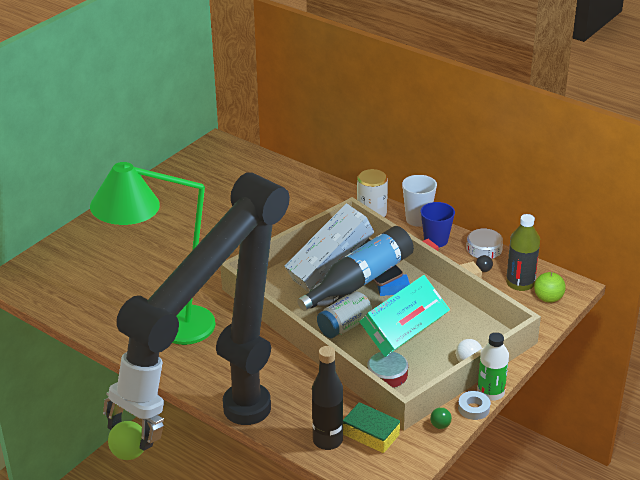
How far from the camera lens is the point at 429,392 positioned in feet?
8.032

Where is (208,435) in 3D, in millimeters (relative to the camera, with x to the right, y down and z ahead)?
(-319, 559, 3516)

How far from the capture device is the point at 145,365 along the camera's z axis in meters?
2.139

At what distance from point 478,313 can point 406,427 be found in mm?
397

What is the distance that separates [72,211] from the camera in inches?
119.47

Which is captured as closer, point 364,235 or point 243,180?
point 243,180

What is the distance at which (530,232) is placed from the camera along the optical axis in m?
2.726

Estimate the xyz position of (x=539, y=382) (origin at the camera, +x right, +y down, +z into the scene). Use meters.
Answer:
(0.608, 0.395, 3.406)

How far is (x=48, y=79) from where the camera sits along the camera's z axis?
2807 millimetres

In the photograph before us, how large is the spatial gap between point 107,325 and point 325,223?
0.578 meters

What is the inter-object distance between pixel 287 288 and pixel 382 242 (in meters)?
0.251

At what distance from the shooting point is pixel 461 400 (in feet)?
8.171

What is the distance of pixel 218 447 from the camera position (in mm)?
3477

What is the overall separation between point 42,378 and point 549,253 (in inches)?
52.88

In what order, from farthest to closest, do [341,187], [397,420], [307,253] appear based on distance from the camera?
[341,187] → [307,253] → [397,420]

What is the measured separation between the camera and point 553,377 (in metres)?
3.364

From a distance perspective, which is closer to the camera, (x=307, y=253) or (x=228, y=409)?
(x=228, y=409)
